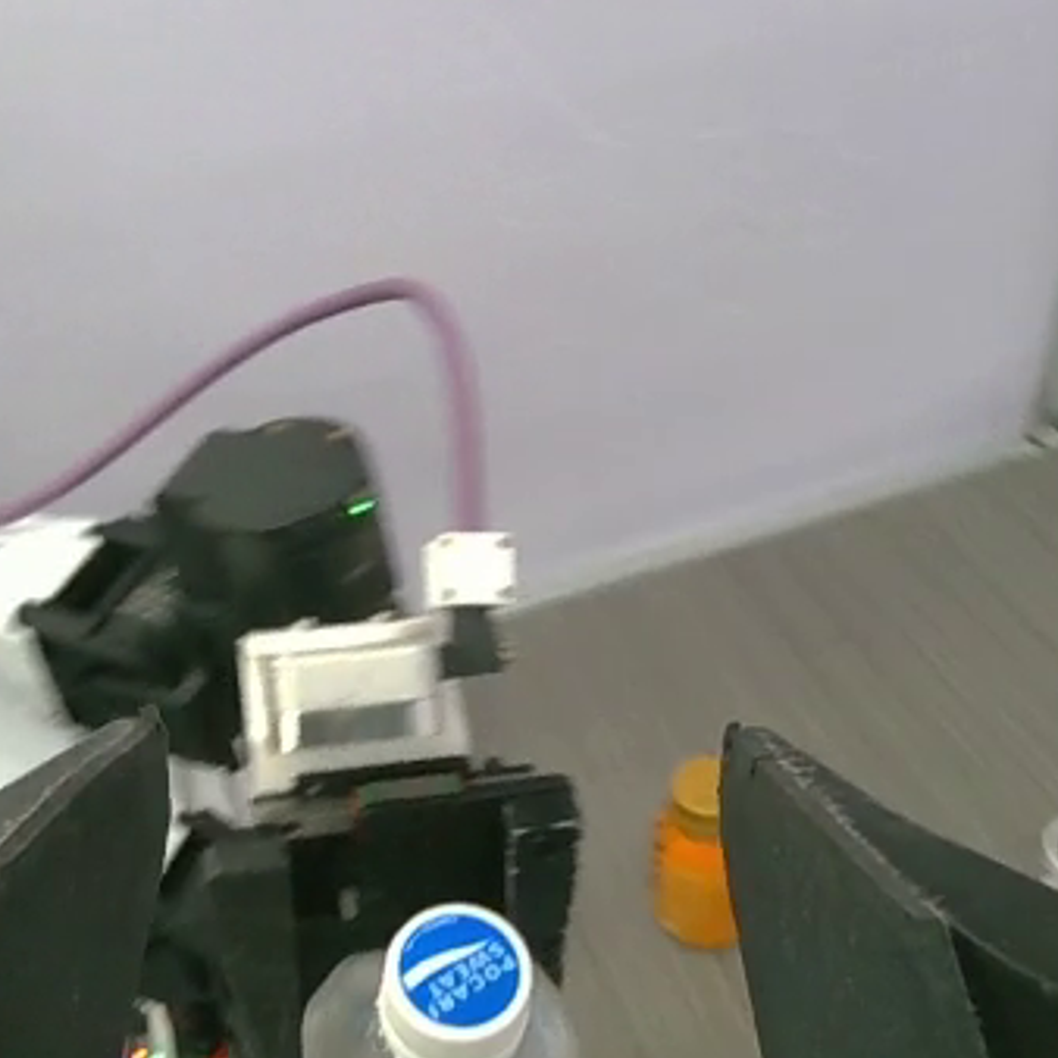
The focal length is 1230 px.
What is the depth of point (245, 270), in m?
0.75
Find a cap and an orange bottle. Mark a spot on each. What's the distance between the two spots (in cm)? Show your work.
Cap: pixel (458, 959), depth ≈ 23.6 cm
Orange bottle: pixel (693, 896), depth ≈ 66.0 cm
Difference across the image ≈ 15.6 cm
Depth difference = 66.0 − 23.6 = 42.4 cm
Total distance = √(difference across the image² + depth difference²) = √(15.6² + 42.4²) = 45.2 cm
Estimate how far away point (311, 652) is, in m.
0.29
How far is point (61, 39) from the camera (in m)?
0.63
